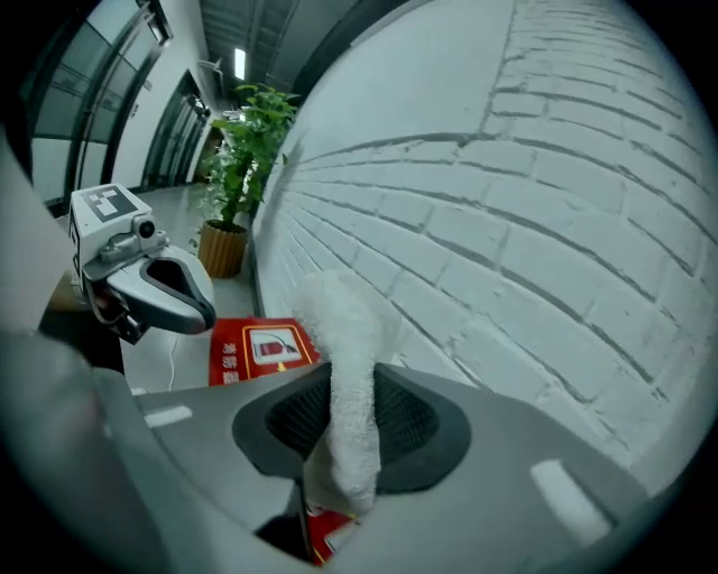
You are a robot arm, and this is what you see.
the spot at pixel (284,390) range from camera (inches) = 2.4
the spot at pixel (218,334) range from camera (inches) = 7.3
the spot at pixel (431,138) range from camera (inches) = 9.8
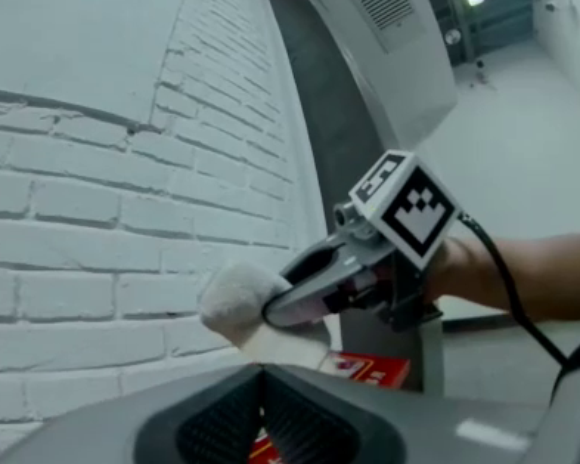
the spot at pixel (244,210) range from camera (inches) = 17.5
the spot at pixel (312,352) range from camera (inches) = 7.6
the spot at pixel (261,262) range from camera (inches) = 17.5
